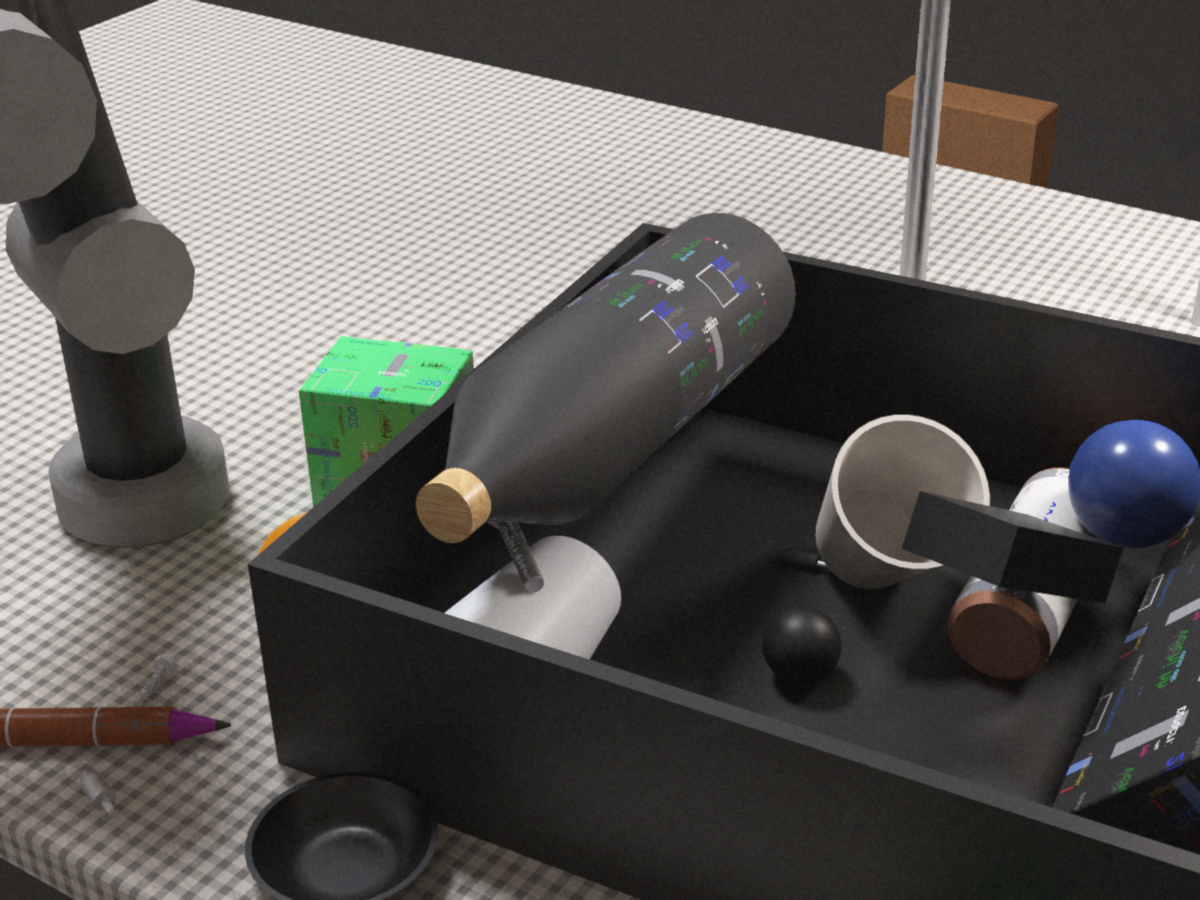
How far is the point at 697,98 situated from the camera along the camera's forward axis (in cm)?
384.5

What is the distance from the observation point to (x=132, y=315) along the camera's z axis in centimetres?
95.8

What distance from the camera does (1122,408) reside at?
0.999 metres

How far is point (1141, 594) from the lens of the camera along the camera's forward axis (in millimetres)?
966

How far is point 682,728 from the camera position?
2.376ft

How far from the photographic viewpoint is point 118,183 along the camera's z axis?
941mm

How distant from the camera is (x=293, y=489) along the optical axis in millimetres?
1074

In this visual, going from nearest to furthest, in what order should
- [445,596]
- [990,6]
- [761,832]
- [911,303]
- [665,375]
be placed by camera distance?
1. [761,832]
2. [665,375]
3. [445,596]
4. [911,303]
5. [990,6]

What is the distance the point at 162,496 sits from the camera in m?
1.012

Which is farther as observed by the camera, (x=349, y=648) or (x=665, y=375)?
(x=665, y=375)

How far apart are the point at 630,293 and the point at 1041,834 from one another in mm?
371

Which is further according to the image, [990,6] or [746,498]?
[990,6]

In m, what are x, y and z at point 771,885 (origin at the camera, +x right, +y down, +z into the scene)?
(0.072, 0.182, 0.745)

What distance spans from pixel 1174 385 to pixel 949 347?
12.8cm

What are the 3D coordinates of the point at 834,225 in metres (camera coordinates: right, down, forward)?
(0.181, -0.173, 1.372)

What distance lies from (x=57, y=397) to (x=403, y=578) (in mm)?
373

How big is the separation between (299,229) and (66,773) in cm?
61.4

